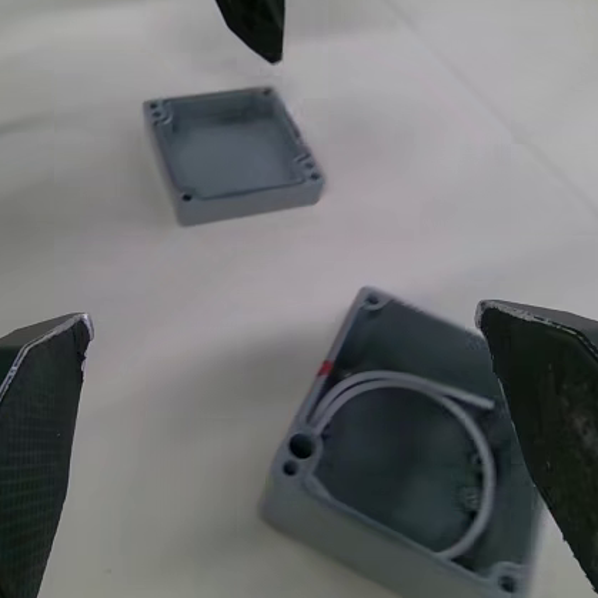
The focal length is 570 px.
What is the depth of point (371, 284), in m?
0.243
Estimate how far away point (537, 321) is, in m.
0.085
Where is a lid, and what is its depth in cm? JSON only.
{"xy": [230, 150], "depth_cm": 27.5}
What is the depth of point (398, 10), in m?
0.403
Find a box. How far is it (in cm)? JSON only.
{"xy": [410, 468], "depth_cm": 18.9}
